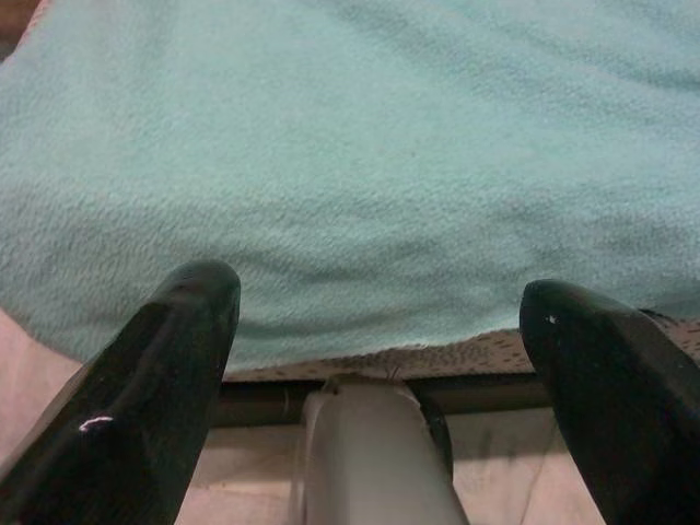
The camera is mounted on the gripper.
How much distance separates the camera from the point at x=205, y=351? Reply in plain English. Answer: Maybe 7.8 cm.
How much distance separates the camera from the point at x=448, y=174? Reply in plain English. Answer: Maybe 17.0 cm.
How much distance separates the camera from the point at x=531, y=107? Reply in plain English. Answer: Maybe 18.5 cm.
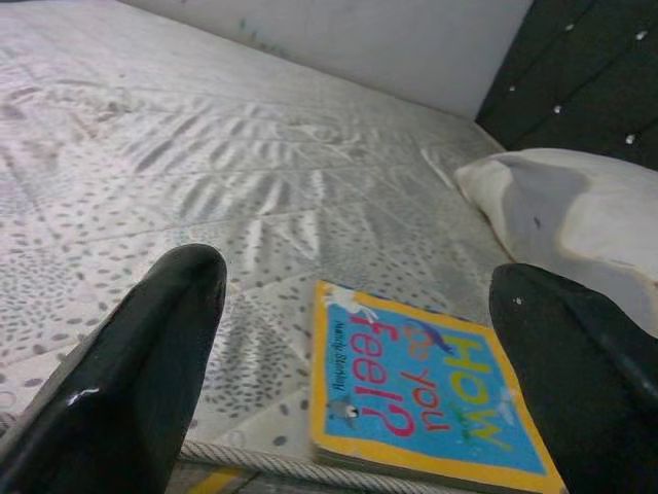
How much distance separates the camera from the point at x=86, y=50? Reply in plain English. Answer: Maybe 75.8 cm.
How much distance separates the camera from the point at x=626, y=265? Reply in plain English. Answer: Maybe 39.8 cm.
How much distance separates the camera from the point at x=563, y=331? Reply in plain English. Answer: Maybe 7.4 cm.
